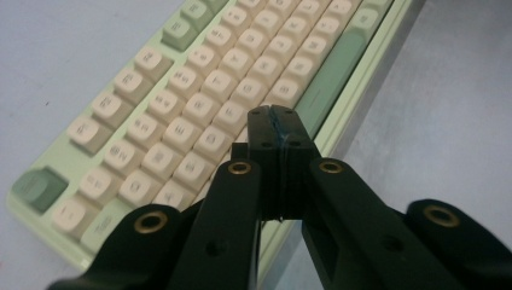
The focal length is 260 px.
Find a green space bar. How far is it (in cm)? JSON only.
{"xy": [320, 94], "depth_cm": 15.1}
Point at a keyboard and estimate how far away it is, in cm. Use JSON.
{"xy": [239, 54], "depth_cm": 16.5}
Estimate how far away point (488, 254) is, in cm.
5.2
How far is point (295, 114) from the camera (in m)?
0.110
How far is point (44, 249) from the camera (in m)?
0.159
